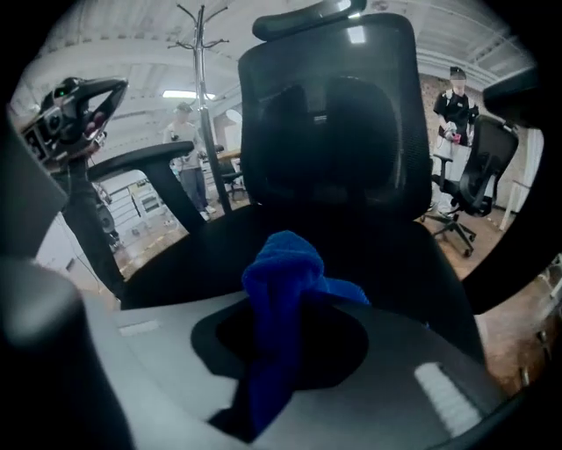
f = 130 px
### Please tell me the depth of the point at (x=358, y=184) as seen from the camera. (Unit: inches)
9.9

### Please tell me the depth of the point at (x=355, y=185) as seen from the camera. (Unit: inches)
10.0

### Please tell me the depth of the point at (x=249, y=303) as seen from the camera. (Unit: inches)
3.1

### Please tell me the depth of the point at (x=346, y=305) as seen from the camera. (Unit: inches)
2.6

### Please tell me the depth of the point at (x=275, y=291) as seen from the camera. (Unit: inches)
3.3

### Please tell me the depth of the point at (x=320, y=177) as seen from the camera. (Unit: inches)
11.1

